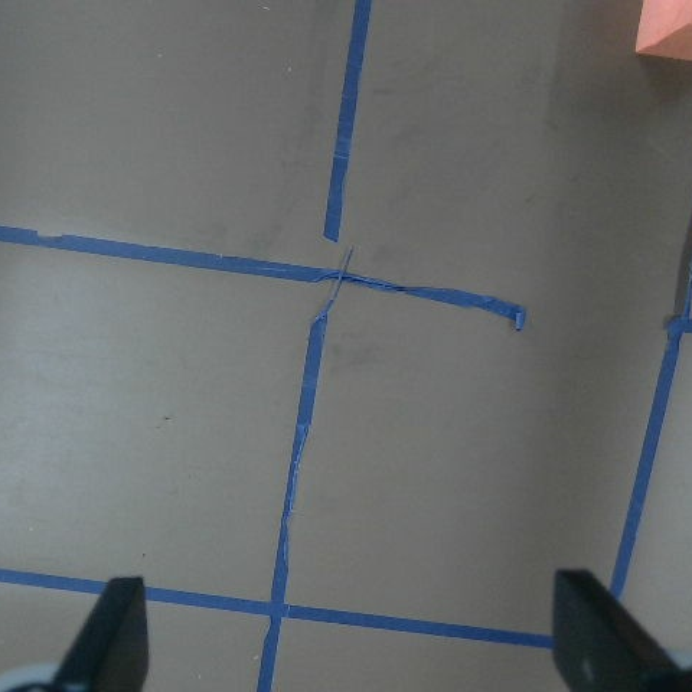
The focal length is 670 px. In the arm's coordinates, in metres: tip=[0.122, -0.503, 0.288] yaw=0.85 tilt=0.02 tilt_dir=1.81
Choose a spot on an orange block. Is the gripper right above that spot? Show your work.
Orange block: at (688, 29)
Going straight down, the gripper lands at: (312, 396)
Gap right in the image ≈ 0.212 m
Gap up in the image ≈ 0.210 m
Image right, in the arm's axes = (cos(yaw), sin(yaw)) = (cos(0.85), sin(0.85)) = (0.660, 0.751)
Image up, in the arm's axes = (-sin(yaw), cos(yaw)) = (-0.751, 0.660)
Move = gap right · image right + gap up · image up = 0.212 · (0.660, 0.751) + 0.210 · (-0.751, 0.660) = (-0.018, 0.298) m
Goal = tip + move = (0.122, -0.503) + (-0.018, 0.298) = (0.104, -0.205) m
Length of the move = √((-0.018)² + 0.298²) = 0.299 m
Lined up (within 0.02 m)? 0.299 ≥ 0.02, so no
